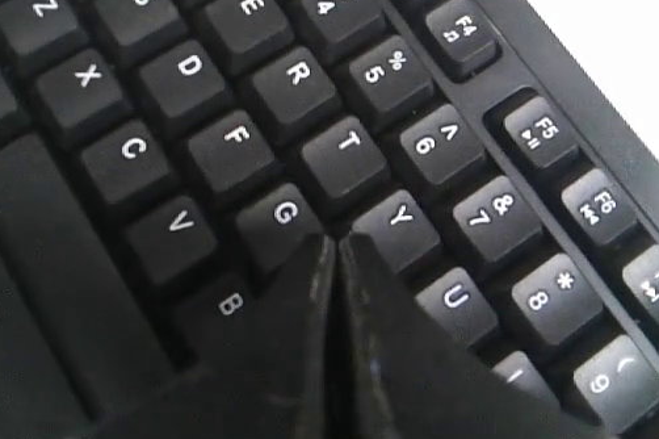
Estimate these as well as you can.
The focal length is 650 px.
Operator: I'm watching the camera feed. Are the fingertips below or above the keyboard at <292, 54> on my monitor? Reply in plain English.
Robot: The fingertips appear below the keyboard at <292, 54> in the image.
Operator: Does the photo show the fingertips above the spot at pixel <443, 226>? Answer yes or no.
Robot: No.
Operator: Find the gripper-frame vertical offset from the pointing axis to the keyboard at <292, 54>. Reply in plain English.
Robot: You'd move 4.1 centimeters up.
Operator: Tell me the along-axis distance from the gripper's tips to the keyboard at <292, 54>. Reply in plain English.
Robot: Close to 3.6 centimeters.
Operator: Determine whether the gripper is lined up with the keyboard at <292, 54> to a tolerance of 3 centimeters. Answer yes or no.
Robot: no
